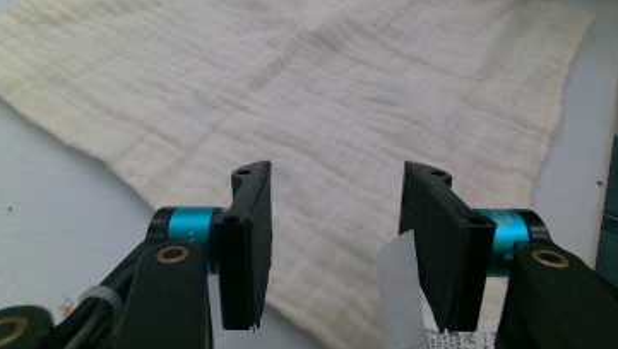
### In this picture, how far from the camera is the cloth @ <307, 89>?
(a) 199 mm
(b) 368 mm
a

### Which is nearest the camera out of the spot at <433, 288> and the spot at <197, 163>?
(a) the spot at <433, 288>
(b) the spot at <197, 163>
a

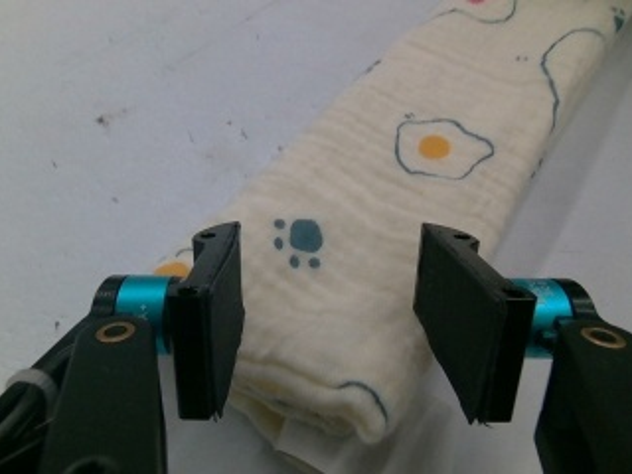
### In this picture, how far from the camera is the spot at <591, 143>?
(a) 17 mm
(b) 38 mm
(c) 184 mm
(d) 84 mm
c

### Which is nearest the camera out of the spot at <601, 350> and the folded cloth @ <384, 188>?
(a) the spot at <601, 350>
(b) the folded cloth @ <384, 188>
a

